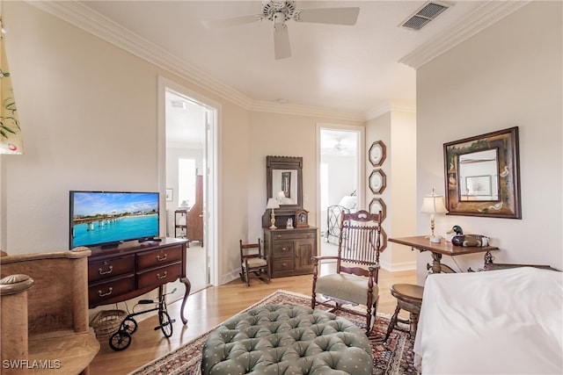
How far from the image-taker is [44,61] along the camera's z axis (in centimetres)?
210

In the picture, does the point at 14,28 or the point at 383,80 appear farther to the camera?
the point at 383,80

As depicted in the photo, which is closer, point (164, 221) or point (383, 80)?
point (164, 221)

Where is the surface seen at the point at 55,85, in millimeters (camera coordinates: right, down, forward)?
(-1865, -843, 2170)

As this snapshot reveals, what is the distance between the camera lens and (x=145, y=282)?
2.34 m

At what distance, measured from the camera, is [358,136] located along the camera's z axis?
5285mm

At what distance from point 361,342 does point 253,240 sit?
3.09 m

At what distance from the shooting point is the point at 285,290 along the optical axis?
3666mm

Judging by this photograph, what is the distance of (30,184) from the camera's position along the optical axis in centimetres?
202

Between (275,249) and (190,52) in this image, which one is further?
(275,249)

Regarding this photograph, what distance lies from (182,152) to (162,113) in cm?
506

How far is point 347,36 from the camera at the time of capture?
2631 mm

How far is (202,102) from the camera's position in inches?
143

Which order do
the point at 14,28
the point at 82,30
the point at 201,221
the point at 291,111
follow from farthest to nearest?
1. the point at 201,221
2. the point at 291,111
3. the point at 82,30
4. the point at 14,28

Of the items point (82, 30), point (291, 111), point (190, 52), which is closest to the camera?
point (82, 30)

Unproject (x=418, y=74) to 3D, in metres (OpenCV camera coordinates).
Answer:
(1.61, -1.33, 3.08)

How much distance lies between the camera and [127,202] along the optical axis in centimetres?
243

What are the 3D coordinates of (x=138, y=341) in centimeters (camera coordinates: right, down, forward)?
(-131, 141, 240)

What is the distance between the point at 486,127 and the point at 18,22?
3.85 meters

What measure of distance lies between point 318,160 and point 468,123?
272cm

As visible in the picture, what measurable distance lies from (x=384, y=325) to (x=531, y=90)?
237 centimetres

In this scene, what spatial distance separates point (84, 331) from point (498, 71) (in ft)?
11.7

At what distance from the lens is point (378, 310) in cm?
300
